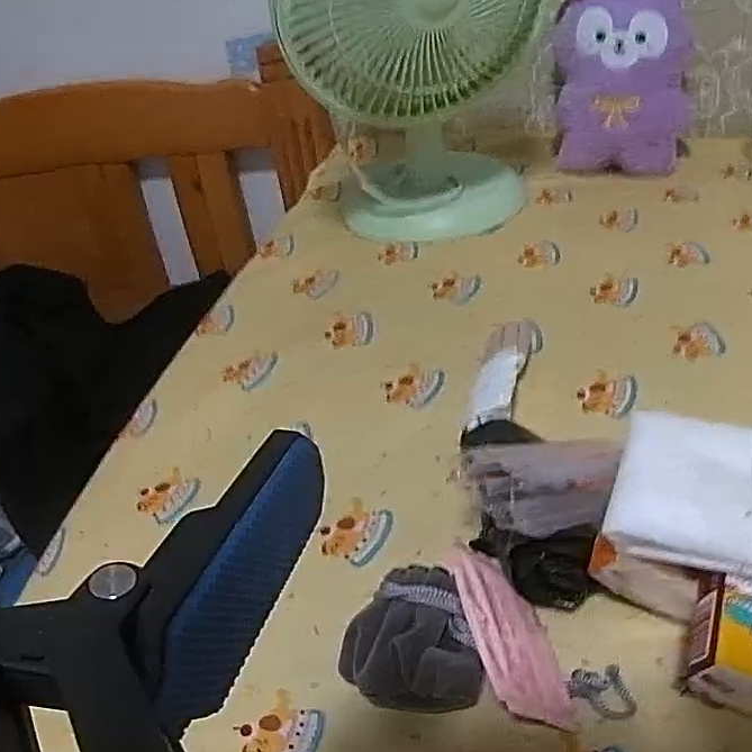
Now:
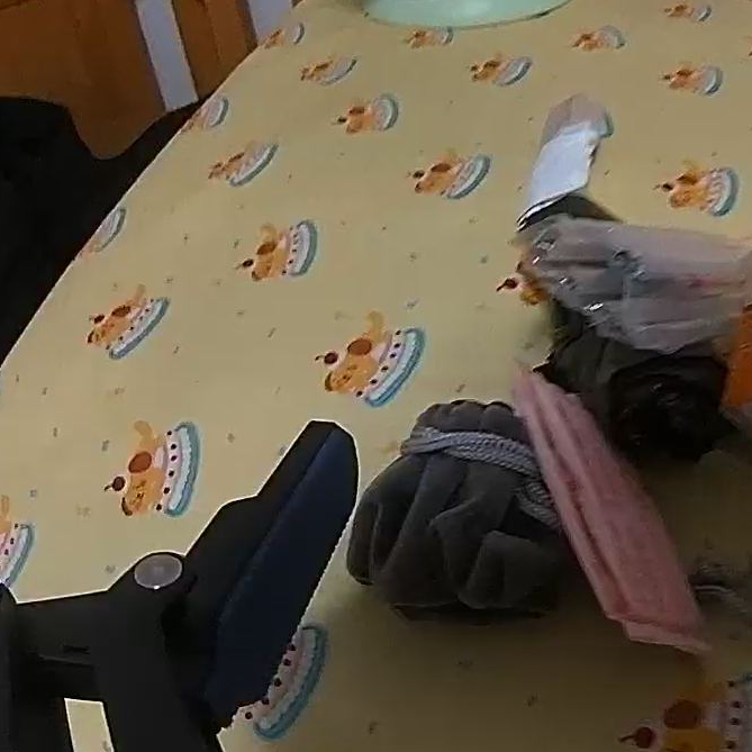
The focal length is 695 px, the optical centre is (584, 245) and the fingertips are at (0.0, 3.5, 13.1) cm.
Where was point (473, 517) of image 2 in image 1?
[418, 638]
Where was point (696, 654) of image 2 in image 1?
[568, 730]
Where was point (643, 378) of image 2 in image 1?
[533, 551]
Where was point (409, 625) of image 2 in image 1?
[379, 711]
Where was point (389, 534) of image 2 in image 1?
[364, 649]
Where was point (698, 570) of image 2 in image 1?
[574, 677]
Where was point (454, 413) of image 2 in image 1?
[408, 573]
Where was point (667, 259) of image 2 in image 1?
[547, 471]
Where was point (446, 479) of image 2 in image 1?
[402, 614]
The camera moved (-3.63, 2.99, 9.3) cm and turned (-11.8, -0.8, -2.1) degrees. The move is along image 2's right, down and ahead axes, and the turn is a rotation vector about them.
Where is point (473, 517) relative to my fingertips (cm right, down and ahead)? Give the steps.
Match in image 1: (418, 638)
Lens distortion: too large to triangulate
Estimated depth ≈ 15.4 cm
Right of the camera ≈ -2.6 cm
Down from the camera ≈ 6.4 cm
From the fingertips = (right, down, depth) - fingertips = (-2.6, 6.4, 15.4) - (0.0, 3.5, 13.1) = (-2.6, 2.9, 2.3) cm
Between the fingers? no
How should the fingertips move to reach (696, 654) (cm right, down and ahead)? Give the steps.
Match in image 1: (568, 730)
Lens distortion: too large to triangulate
Estimated depth ≈ 15.5 cm
Right of the camera ≈ 2.9 cm
Down from the camera ≈ 10.5 cm
From the fingertips = (right, down, depth) - fingertips = (2.9, 10.5, 15.5) - (0.0, 3.5, 13.1) = (2.9, 7.0, 2.4) cm
Between the fingers? no
